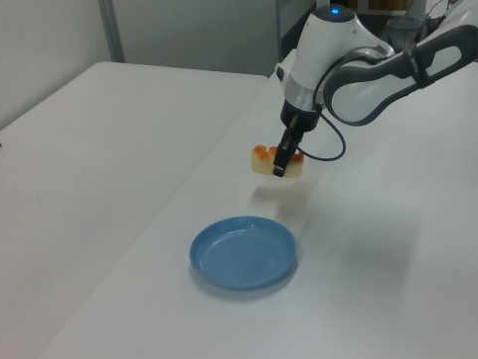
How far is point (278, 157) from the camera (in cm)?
116.9
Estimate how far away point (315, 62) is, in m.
1.031
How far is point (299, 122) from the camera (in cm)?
113.1
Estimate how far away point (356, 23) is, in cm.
100.2
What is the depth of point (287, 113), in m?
1.132
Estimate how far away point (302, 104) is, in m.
1.094
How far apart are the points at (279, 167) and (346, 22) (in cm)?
33.3
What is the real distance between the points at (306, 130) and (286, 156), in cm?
6.3
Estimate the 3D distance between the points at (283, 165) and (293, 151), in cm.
3.5
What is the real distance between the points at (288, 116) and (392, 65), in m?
0.264
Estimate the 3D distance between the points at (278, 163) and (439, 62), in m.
0.390
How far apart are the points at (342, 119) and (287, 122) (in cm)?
17.5
